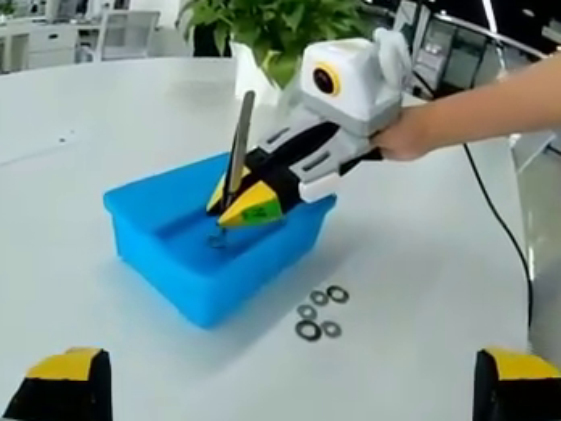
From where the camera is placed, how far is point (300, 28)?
59.0 centimetres

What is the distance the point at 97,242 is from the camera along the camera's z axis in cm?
25.8

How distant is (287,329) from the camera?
23.2 cm

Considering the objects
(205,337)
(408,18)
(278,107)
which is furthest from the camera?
(408,18)

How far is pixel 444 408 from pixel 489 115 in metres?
0.247

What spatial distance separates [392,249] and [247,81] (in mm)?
533

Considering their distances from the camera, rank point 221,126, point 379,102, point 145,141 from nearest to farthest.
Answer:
point 379,102
point 145,141
point 221,126

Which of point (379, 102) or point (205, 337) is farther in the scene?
point (379, 102)

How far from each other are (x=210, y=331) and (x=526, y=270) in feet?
1.316

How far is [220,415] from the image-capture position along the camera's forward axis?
16.5cm

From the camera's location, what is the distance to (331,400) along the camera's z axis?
0.612 ft

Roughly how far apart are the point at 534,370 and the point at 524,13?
578.2cm

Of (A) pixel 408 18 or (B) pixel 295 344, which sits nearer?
(B) pixel 295 344

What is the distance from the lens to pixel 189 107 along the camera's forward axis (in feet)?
2.029

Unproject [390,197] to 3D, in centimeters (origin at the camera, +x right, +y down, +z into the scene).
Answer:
(15.5, -1.8, 46.1)

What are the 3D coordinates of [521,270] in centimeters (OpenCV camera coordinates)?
(31.7, 8.2, 36.4)

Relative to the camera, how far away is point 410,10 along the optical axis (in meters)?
1.839

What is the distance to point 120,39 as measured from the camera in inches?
84.71

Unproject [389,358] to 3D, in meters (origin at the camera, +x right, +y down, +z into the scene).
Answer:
(0.078, 0.109, 0.223)

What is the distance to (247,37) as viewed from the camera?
1.911 ft

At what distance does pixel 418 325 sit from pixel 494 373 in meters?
0.191

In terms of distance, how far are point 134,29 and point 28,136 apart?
233.2 centimetres
